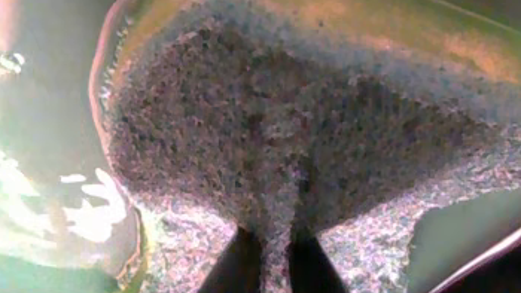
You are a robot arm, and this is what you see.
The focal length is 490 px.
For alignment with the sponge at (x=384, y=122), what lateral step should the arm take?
17 millimetres right
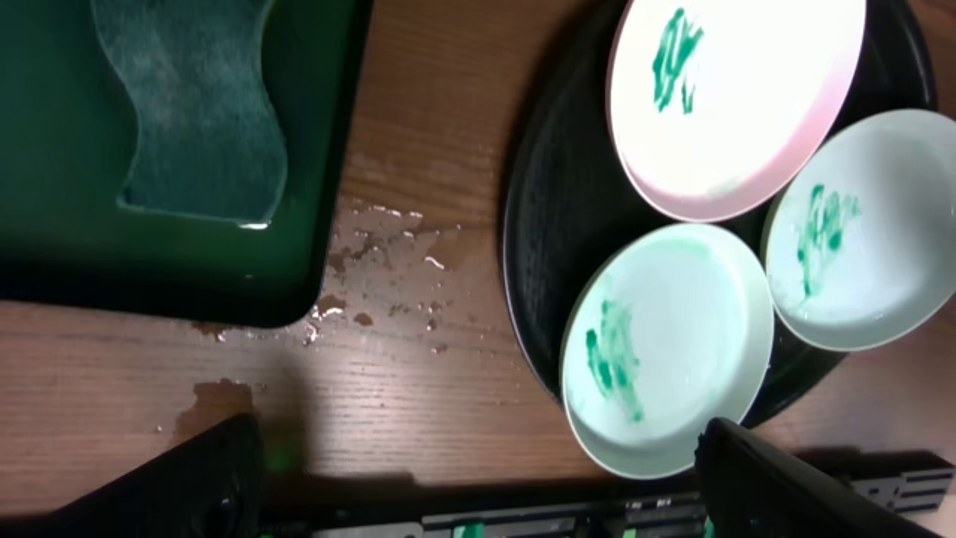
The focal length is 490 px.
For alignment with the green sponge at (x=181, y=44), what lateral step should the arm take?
129 millimetres left
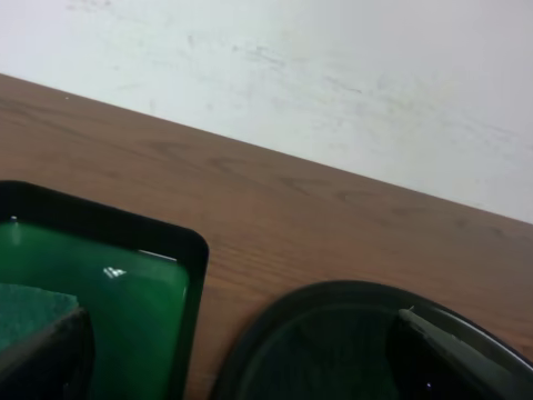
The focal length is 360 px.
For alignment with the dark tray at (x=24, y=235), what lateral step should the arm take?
178 millimetres left
